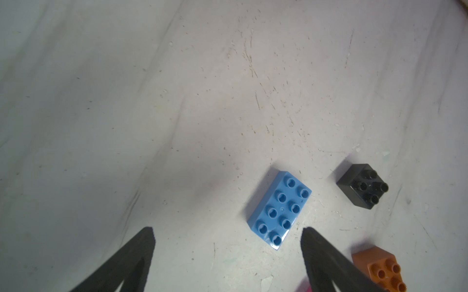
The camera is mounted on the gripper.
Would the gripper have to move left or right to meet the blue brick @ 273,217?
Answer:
right
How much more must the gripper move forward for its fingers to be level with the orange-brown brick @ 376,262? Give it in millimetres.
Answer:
around 32 mm
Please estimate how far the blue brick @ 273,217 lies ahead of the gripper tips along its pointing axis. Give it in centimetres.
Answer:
around 4.6 cm
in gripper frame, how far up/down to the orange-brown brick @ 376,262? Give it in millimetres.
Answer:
down 81 mm
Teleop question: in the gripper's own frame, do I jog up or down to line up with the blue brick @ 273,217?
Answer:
down
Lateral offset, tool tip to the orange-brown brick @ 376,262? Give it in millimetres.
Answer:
right 143 mm
